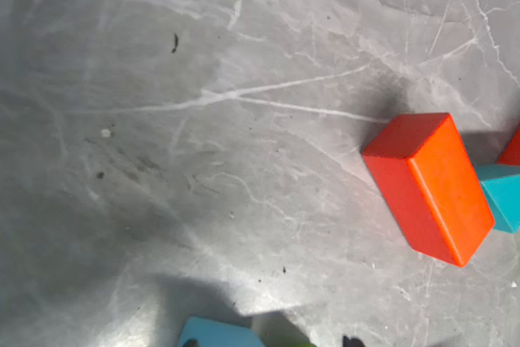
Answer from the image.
Find the true width of the small red block at (418, 162). Report lengths in inches. Tell me briefly. Answer: The span of the small red block at (418, 162) from edge to edge is 1.6 in.
